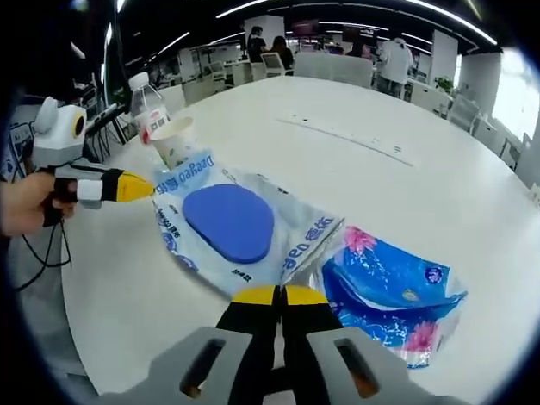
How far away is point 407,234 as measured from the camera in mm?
154

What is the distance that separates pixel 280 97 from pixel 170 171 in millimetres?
441

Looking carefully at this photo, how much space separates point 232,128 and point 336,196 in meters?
0.27

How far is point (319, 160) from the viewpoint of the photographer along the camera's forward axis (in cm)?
25.2

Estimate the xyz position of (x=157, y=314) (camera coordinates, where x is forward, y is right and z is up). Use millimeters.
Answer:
(124, -110, -106)

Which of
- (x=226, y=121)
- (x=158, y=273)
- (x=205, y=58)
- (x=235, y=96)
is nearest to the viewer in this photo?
(x=158, y=273)

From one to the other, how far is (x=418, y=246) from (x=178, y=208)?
27.5 cm

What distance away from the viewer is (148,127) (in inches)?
8.26

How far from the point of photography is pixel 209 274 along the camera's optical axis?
0.469 feet

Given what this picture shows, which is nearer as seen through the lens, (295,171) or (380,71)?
(295,171)

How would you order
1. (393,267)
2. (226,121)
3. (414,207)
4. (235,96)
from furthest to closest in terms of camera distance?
(235,96) > (226,121) > (414,207) > (393,267)

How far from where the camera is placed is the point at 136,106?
18.6 cm

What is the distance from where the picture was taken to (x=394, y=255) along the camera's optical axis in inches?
5.32

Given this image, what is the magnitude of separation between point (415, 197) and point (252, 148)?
0.26 m

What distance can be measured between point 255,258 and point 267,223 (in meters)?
0.04

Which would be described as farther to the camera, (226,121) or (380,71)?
(380,71)

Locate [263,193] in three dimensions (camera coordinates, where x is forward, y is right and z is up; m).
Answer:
(0.200, -0.008, 0.010)

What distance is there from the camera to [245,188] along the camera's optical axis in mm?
210

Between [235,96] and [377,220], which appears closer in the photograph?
[377,220]

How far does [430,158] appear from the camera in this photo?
244mm

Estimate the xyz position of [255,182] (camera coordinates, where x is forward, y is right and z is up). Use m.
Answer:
(0.212, -0.017, 0.024)

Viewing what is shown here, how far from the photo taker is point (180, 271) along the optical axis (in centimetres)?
15.6

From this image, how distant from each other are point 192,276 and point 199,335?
0.11 m
